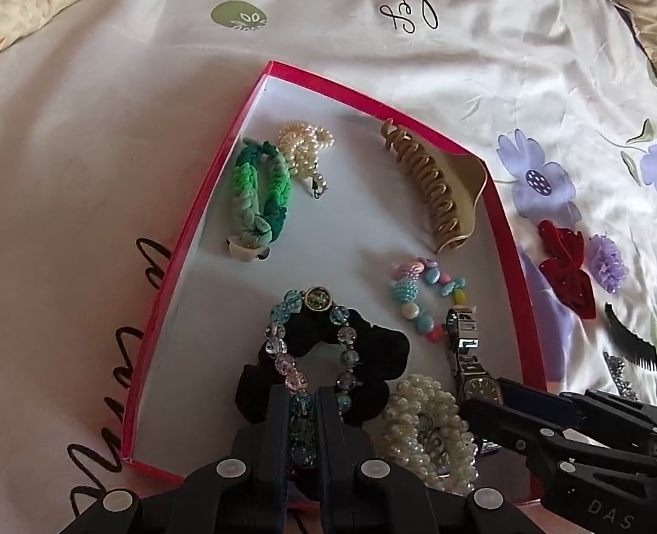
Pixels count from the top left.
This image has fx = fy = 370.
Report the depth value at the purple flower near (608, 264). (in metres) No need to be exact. 0.36
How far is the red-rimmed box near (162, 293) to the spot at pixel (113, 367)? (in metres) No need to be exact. 0.04
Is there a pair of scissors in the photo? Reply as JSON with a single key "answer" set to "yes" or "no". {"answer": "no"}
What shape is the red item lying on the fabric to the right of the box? It is shaped like a bow.
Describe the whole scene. A shallow white box with a red rim sits on pale fabric with a printed floral pattern. Inside it are accessories such as beaded bracelets, a watch, a hair claw and a black scrunchie. Dark gripper parts reach in from the bottom of the view, and a few more small accessories lie on the fabric to the right.
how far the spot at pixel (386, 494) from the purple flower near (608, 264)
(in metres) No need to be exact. 0.45
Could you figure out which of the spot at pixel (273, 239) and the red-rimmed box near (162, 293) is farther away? spot at pixel (273, 239)
